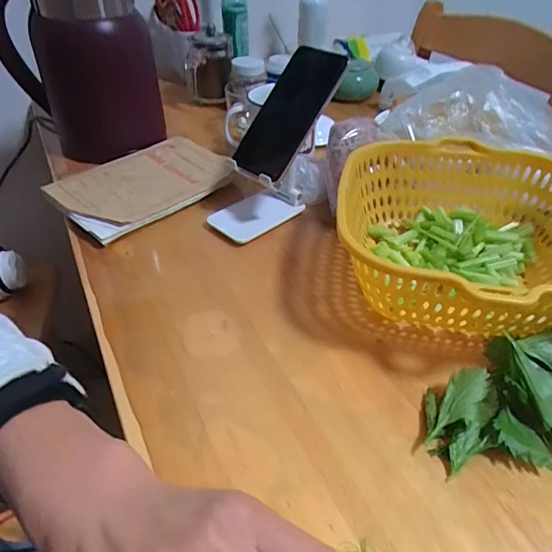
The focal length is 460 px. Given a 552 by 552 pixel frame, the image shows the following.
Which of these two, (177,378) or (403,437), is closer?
(403,437)

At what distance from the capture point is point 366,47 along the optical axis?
97.1 centimetres

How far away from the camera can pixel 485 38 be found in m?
1.09

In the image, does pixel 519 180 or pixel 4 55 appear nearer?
pixel 519 180

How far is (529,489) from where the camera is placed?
11.86 inches

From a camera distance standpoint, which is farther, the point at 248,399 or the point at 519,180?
the point at 519,180

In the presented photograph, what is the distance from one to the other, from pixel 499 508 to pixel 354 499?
0.304ft

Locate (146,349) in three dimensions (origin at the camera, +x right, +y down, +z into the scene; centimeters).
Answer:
(-11.0, 6.2, 38.9)

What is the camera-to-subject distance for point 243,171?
506mm

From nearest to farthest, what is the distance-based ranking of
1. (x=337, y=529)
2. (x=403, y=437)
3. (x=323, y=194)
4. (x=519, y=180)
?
(x=337, y=529)
(x=403, y=437)
(x=519, y=180)
(x=323, y=194)

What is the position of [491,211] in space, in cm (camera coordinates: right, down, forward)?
(24.0, -7.2, 50.8)

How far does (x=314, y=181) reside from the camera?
560mm

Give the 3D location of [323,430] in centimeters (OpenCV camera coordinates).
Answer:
(3.4, 11.3, 33.4)

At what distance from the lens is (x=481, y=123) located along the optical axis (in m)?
0.63

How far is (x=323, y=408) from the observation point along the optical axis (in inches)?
13.66

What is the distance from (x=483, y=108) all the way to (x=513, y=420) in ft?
1.50

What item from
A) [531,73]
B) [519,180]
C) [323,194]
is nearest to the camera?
[519,180]

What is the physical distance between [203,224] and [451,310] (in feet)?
0.98

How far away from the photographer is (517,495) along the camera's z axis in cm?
29.8

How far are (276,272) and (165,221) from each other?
0.16 metres

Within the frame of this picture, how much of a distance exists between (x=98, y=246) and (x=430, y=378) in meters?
0.37

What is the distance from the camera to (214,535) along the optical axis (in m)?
0.15

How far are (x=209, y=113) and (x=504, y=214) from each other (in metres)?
0.56
